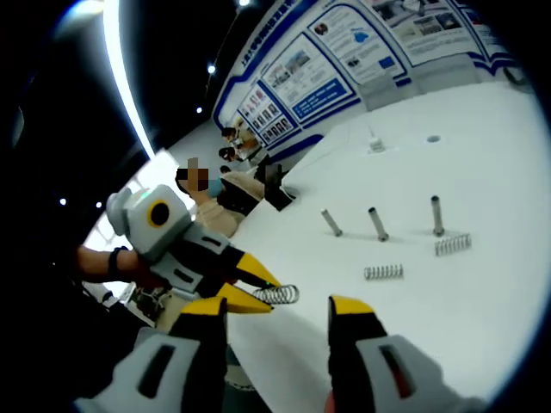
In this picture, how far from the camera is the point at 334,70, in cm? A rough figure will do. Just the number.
160
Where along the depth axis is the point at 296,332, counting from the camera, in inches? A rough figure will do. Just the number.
8
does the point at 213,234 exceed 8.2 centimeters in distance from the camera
yes
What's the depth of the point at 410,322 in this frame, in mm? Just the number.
122
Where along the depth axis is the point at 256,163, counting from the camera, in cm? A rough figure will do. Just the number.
232
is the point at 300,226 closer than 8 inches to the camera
no
